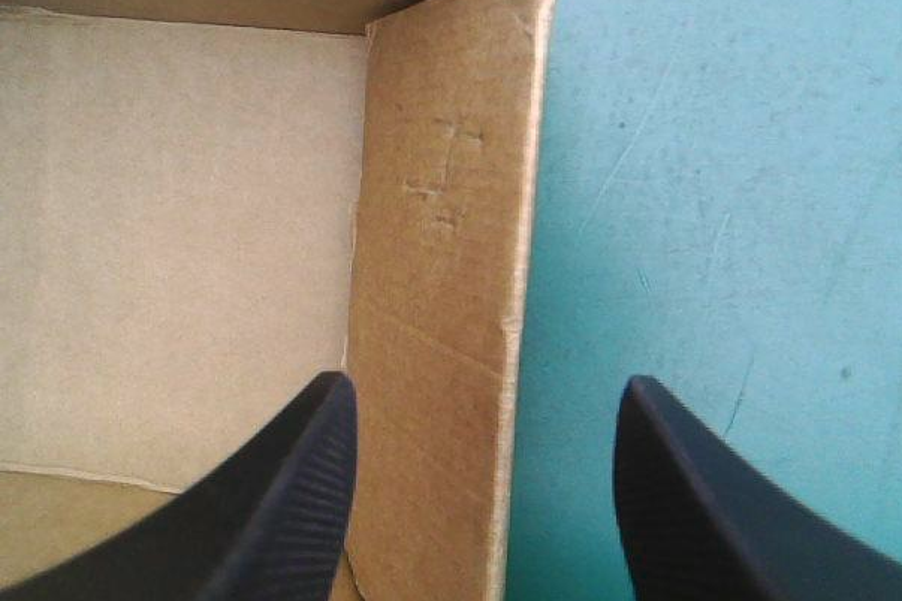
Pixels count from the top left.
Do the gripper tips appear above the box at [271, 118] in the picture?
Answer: no
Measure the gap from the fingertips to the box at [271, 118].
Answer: approx. 17.7 centimeters
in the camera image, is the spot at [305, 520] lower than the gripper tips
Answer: yes
